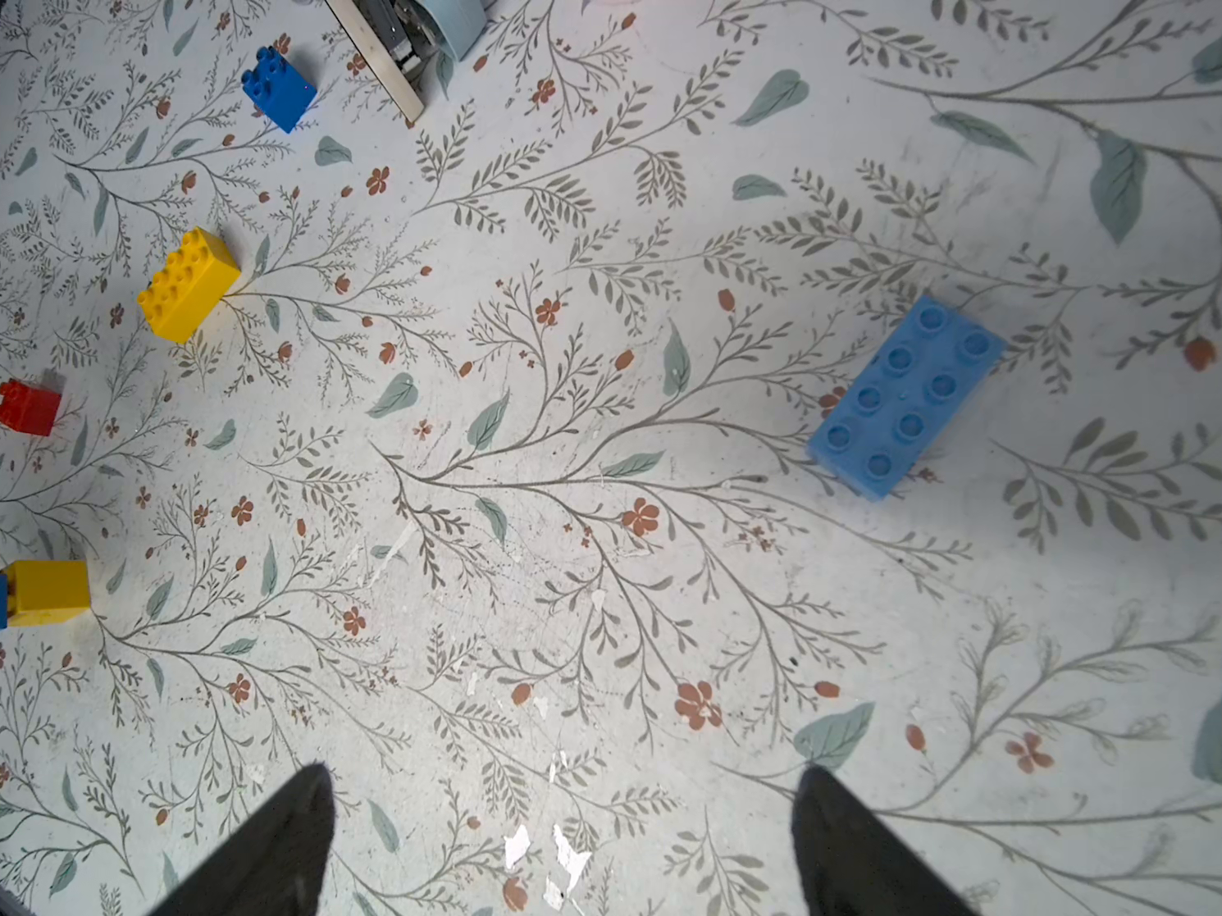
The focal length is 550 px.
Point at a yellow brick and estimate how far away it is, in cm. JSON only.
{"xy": [200, 271], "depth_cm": 34.3}
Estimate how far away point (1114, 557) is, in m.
0.186
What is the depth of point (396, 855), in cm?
26.8
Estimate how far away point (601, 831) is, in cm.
23.5
